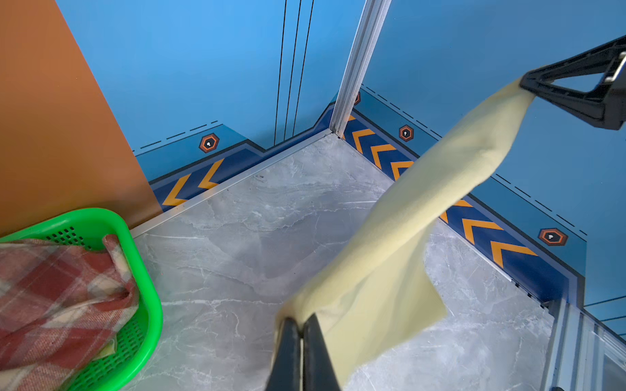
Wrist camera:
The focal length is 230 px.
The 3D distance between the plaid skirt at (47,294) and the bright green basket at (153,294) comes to 156 mm.
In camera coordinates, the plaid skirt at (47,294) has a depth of 312 mm.
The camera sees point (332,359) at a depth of 282 mm.
